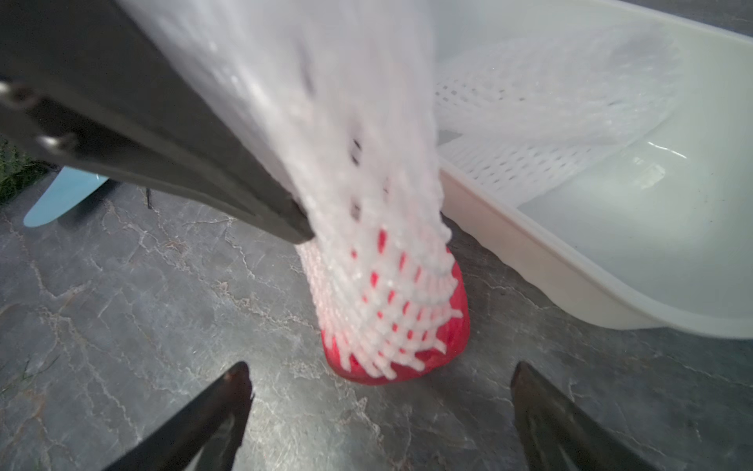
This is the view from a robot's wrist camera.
Please estimate how far the white tub at [631, 244] lies ahead of the gripper tips along its pointing axis.
A: 1.7 in
B: 3.1 in
C: 0.9 in

B: 3.1 in

What planar move lines the claw up with the white tub at [631, 244], no forward motion?
A: right 6.1 in, then up 0.3 in
B: left 6.1 in, then up 0.3 in

A: right 6.1 in, then up 0.3 in

